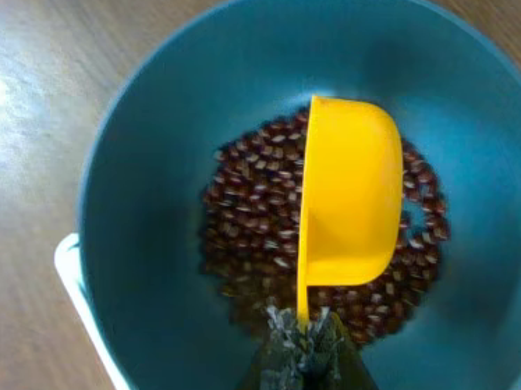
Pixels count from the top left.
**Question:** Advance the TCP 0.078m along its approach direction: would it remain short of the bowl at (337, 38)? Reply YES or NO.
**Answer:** YES.

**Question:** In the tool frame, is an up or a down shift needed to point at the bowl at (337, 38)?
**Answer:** Up.

